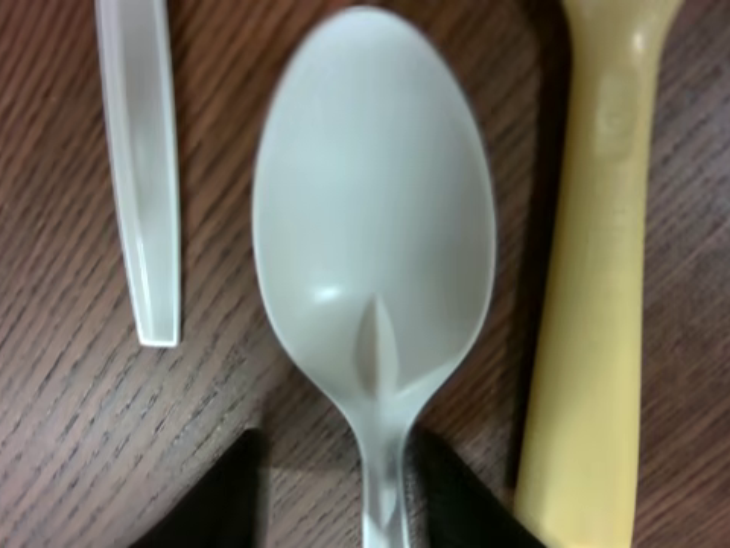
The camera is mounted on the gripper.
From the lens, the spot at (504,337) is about 4 inches away.
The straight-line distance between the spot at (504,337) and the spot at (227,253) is 2 inches.
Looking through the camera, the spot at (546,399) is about 4 inches away.
